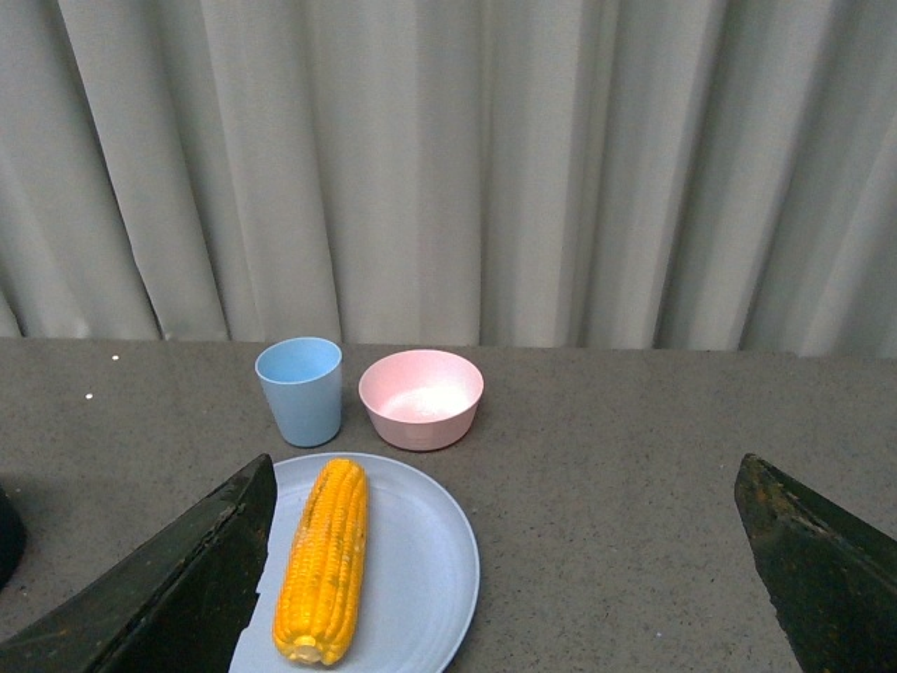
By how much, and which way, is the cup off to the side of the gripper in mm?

138 mm to the left

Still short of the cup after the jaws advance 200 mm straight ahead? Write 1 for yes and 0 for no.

1

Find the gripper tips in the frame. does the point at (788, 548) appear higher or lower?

lower

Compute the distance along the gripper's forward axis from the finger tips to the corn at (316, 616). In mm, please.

about 124 mm

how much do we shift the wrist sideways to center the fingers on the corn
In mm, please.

86 mm to the left

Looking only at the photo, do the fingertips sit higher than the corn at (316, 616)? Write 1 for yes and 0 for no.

1

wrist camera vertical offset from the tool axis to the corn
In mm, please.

230 mm down

